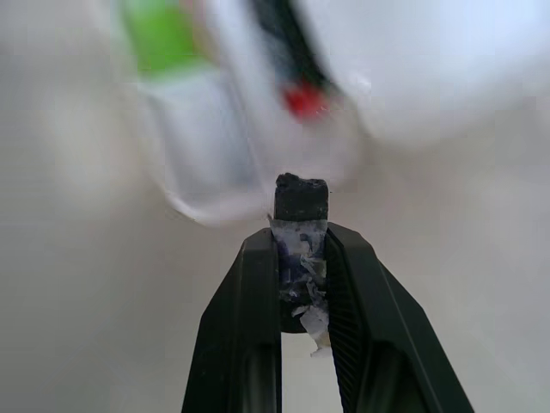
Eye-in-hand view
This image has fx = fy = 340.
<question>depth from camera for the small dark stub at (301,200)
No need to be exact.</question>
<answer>approx. 90 millimetres</answer>
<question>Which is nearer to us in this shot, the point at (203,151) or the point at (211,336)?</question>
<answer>the point at (211,336)</answer>
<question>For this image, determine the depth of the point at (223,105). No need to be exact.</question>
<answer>approx. 163 millimetres</answer>
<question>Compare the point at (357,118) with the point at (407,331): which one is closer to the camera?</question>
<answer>the point at (407,331)</answer>
